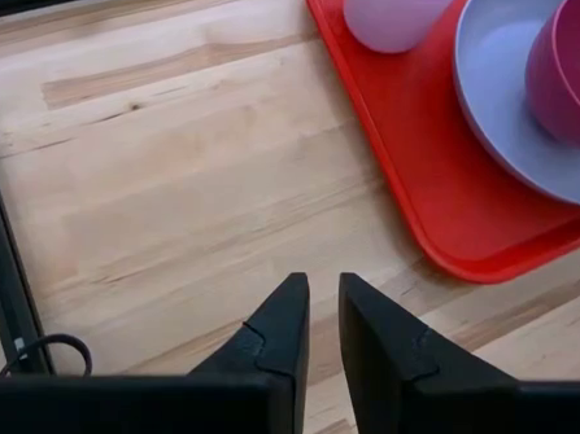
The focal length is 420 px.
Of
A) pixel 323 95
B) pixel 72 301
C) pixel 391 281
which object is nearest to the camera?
pixel 72 301

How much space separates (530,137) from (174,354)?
0.370 m

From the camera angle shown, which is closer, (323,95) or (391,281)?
(391,281)

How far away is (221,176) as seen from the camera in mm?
346

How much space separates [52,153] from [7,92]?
63 mm

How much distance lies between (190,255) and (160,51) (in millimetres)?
181

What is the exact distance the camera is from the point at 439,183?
1.235 feet

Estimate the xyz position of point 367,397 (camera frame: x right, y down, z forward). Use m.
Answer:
(0.015, 0.035, 0.080)

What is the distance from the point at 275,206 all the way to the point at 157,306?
0.396 feet

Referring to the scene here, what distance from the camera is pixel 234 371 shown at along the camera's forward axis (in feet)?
0.195

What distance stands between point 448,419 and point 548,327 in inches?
15.07

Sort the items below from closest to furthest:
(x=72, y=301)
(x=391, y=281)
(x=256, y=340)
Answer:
(x=256, y=340) → (x=72, y=301) → (x=391, y=281)

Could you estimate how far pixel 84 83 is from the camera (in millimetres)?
345

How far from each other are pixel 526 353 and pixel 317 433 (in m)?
0.192

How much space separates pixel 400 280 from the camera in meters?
0.351

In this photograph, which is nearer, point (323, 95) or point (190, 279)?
point (190, 279)

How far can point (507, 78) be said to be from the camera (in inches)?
16.16

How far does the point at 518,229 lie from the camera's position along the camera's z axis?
1.244 ft

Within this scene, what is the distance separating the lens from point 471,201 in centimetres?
37.8

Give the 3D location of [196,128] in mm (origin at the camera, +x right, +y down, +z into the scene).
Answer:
(-78, -74, 353)

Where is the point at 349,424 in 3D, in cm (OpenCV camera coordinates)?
(4.5, 15.8, 31.7)

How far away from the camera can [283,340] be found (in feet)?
0.230
